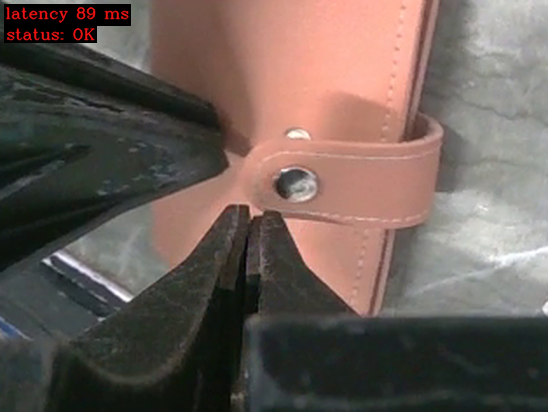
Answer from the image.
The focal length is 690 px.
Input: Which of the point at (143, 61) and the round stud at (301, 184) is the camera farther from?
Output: Probably the point at (143, 61).
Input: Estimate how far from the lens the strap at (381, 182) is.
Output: That's 14.9 centimetres.
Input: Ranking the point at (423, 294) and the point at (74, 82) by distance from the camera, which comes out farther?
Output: I'd go with the point at (423, 294).
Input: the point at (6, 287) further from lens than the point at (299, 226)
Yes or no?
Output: yes
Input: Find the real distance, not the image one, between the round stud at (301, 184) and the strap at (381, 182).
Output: roughly 1.9 centimetres
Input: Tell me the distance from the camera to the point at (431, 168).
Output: Its depth is about 15.2 centimetres.
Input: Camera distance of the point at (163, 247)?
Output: Estimated at 21.4 centimetres.
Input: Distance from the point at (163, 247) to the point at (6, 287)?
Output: I'd say 13.0 centimetres.
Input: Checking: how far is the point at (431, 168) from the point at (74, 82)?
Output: Somewhere around 8.1 centimetres.
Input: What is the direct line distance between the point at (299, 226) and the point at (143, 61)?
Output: They're about 7.5 centimetres apart.
